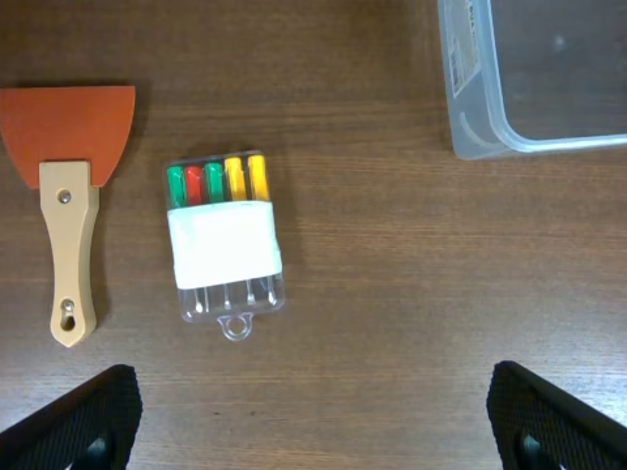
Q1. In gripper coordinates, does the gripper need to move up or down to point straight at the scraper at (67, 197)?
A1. It's down.

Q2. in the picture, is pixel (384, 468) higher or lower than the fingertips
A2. In the picture, pixel (384, 468) appears lower than the fingertips.

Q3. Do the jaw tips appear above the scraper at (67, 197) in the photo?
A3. No.

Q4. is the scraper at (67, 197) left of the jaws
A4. Yes.

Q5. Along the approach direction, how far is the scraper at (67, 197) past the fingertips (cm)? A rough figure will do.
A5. Estimated 20 cm.

